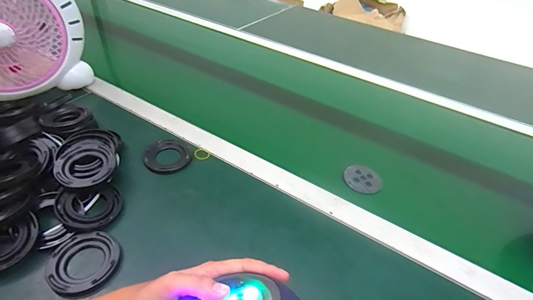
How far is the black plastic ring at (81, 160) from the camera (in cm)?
42.3
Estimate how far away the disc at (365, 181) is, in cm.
50.7
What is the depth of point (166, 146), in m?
0.487
